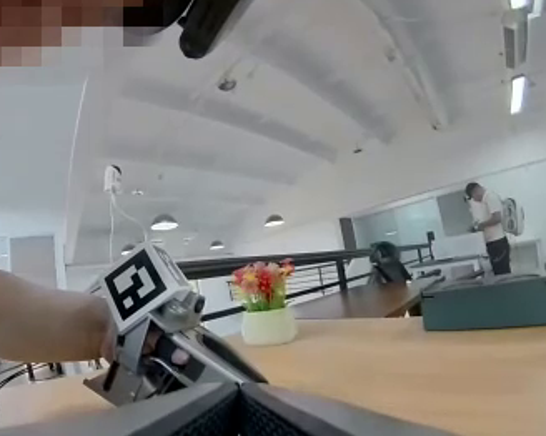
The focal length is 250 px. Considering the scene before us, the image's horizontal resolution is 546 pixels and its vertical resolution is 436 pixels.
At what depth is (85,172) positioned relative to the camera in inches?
80.43

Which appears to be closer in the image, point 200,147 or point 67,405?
point 67,405

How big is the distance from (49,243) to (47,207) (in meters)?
0.780

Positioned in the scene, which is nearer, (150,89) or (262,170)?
(150,89)

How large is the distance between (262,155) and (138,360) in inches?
233.03

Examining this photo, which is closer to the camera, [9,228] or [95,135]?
[95,135]

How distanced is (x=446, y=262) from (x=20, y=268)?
22.279 feet

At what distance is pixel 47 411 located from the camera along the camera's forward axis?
22.1 cm

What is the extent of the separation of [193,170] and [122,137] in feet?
5.951

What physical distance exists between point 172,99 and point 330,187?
15.007 feet

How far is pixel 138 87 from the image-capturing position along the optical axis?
3072mm

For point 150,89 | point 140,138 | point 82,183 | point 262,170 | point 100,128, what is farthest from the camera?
point 262,170

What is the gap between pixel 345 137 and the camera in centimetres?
574.5

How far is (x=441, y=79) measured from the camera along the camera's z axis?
359.8cm

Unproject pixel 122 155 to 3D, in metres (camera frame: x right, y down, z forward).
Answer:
(-2.866, -1.308, 4.423)

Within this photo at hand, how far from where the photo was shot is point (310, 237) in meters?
7.021

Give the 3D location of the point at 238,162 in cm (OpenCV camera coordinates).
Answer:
(-78.6, -132.7, 596.2)

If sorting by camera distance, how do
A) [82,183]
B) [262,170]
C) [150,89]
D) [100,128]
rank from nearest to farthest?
1. [100,128]
2. [82,183]
3. [150,89]
4. [262,170]

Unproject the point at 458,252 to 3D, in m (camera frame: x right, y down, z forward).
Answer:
(2.193, 0.320, 2.659)

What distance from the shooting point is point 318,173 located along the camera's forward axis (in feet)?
23.053

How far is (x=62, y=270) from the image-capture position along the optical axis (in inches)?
150.93

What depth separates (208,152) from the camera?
5.220 meters

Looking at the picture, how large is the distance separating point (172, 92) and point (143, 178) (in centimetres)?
252.2
